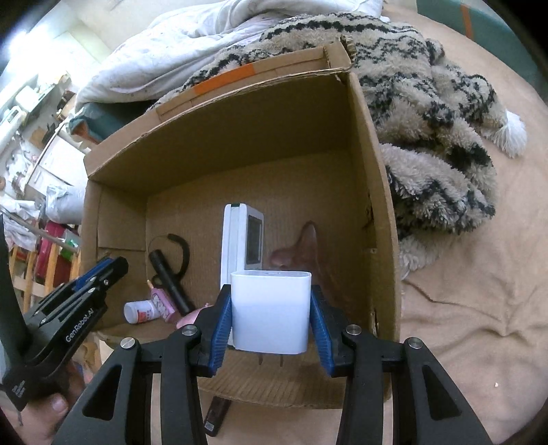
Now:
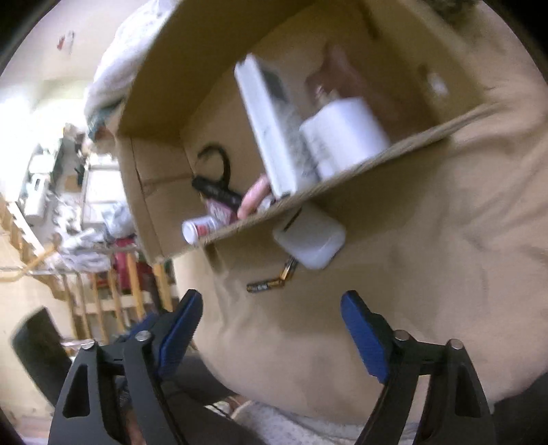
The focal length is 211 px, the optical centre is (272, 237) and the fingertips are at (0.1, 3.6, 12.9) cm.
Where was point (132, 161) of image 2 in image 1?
[96, 213]
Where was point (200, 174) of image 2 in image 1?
[158, 249]
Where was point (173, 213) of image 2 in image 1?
[119, 285]
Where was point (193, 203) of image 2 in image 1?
[140, 282]
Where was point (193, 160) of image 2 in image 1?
[151, 235]
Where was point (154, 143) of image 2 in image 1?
[120, 202]
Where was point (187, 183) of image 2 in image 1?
[140, 256]
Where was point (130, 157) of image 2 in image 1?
[95, 207]
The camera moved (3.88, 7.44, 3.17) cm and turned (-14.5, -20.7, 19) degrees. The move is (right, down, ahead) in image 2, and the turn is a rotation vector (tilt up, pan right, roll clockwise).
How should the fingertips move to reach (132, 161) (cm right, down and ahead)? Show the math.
Match in image 1: (96, 213)
Lens distortion: too large to triangulate
Depth ≈ 21.0 cm
Right of the camera ≈ -17.7 cm
Down from the camera ≈ -9.6 cm
Offset = (right, down, depth) − fingertips = (-17.7, -9.6, 21.0) − (0.1, 3.6, 12.9) = (-17.8, -13.2, 8.1) cm
Between the fingers? no
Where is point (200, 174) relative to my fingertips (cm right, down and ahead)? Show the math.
Match in image 1: (158, 249)
Lens distortion: too large to triangulate
Depth ≈ 25.7 cm
Right of the camera ≈ -9.5 cm
Down from the camera ≈ -8.3 cm
Offset = (right, down, depth) − fingertips = (-9.5, -8.3, 25.7) − (0.1, 3.6, 12.9) = (-9.6, -11.9, 12.8) cm
Between the fingers? no
